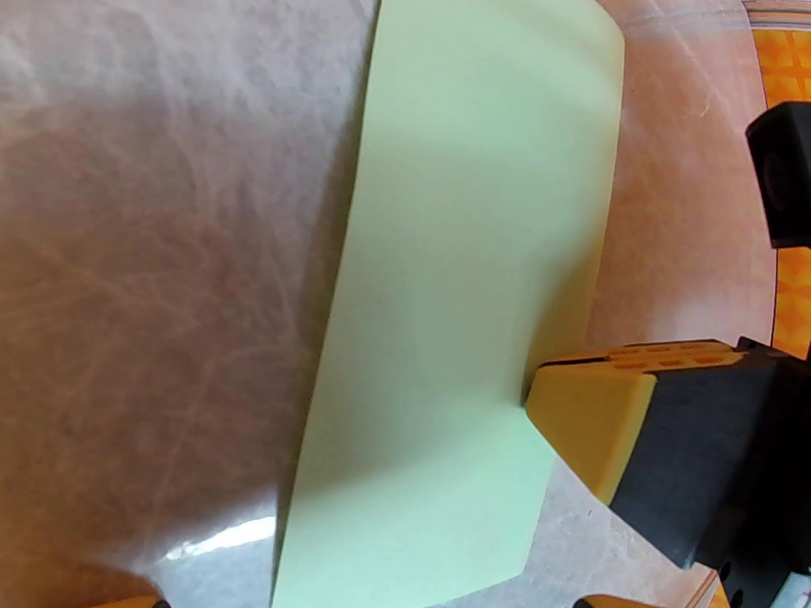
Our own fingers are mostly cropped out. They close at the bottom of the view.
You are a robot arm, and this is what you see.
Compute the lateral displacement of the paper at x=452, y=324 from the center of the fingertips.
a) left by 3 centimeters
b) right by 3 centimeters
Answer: b
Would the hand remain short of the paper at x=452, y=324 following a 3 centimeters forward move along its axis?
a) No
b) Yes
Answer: b
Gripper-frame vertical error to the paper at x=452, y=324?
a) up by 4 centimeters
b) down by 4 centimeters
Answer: a
